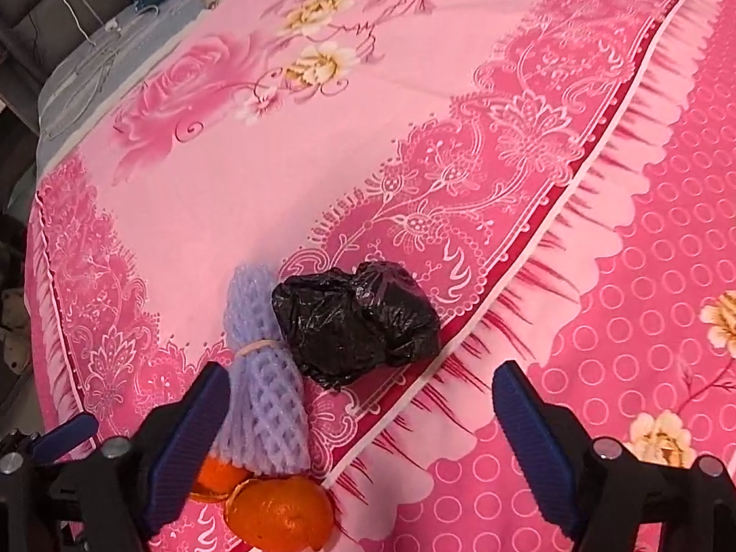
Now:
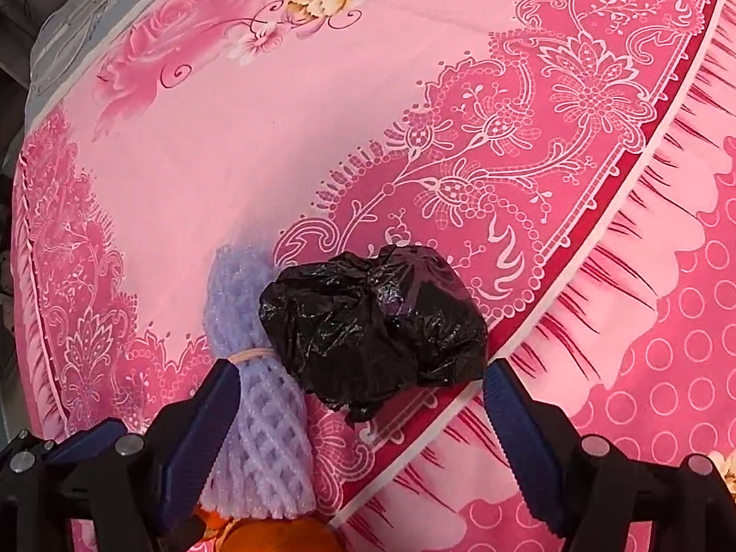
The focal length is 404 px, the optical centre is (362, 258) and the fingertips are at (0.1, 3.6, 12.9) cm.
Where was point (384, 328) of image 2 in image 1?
[361, 313]
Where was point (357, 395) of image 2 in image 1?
[343, 363]
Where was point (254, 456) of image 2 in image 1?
[263, 419]
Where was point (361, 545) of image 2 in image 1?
[347, 501]
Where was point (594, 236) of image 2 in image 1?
[527, 251]
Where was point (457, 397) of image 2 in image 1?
[420, 376]
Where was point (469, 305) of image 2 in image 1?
[424, 300]
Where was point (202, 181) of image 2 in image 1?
[217, 221]
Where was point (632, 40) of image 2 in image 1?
[568, 93]
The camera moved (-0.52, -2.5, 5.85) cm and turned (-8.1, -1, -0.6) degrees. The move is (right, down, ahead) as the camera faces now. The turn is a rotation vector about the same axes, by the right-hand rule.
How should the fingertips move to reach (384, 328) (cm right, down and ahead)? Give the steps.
Same point in image 1: (361, 313)
Lens distortion: small
Corrected for the turn = (361, 313) rotated by (8.1, 1, 0.6) degrees = (368, 256)
Parallax in y = 256 − 328 = -72 px
Pixels from centre = 256 − 258 = -2 px
Depth = (focal length × move down − pixels from centre × move ahead) ÷ parallax = (404 × (-2.5) − (-2) × 5.85) ÷ (-72) = (-1010 − (-11.7)) ÷ (-72) = -998.3 ÷ (-72) = 13.9 cm
Right of the camera = (x − centre x) × depth ÷ focal length = (384 − 362) × 13.9 ÷ 404 = 0.8 cm
Down from the camera = (y − centre y) × depth ÷ focal length = (328 − 258) × 13.9 ÷ 404 = 2.4 cm
Offset = (right, down, depth) − fingertips = (0.8, 2.4, 13.9) − (0.1, 3.6, 12.9) = (0.7, -1.2, 1.0) cm
If I closed now, would that point be between the fingertips? maybe
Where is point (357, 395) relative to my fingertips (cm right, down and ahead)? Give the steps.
Same point in image 1: (343, 363)
Lens distortion: small
Corrected for the turn = (343, 363) rotated by (8.1, 1, 0.6) degrees = (350, 304)
Parallax in y = 304 − 395 = -91 px
Pixels from centre = 304 − 258 = 46 px
Depth = (focal length × move down − pixels from centre × move ahead) ÷ parallax = (404 × (-2.5) − 46 × 5.85) ÷ (-91) = (-1010 − 269.1) ÷ (-91) = -1279.1 ÷ (-91) = 14.1 cm
Right of the camera ≈ -0.2 cm
Down from the camera ≈ 5.0 cm
Offset = (right, down, depth) − fingertips = (-0.2, 5.0, 14.1) − (0.1, 3.6, 12.9) = (-0.3, 1.4, 1.2) cm
If I closed now, would that point be between the fingertips? maybe
